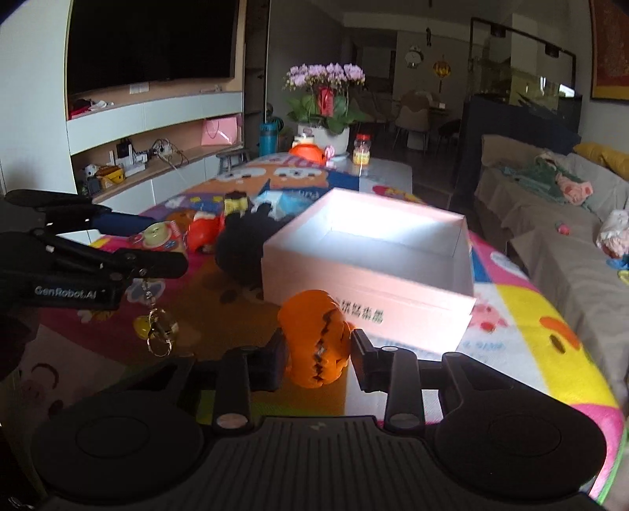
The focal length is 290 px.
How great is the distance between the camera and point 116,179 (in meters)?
1.506

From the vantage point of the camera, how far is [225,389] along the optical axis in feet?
0.228

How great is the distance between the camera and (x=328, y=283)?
0.262 metres

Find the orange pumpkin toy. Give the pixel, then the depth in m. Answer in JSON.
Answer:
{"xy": [317, 338], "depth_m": 0.121}

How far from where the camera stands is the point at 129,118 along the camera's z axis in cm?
138.9

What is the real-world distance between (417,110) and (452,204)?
2210 mm

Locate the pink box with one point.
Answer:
(366,267)

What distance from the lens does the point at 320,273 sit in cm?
26.1

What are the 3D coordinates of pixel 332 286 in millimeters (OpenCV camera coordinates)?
(13, 20, 261)

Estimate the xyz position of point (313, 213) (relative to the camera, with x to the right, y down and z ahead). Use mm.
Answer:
(-5, -61, 352)

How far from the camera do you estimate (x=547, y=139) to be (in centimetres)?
148.8

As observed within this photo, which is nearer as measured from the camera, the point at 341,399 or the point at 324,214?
the point at 341,399

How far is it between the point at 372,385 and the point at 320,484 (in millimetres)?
61

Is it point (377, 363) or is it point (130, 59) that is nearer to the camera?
point (377, 363)

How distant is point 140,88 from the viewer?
1449 millimetres

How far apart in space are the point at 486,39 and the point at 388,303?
17.145ft

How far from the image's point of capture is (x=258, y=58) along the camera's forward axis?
236.4cm

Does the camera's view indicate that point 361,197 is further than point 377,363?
Yes

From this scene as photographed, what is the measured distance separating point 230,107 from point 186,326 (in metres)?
2.520
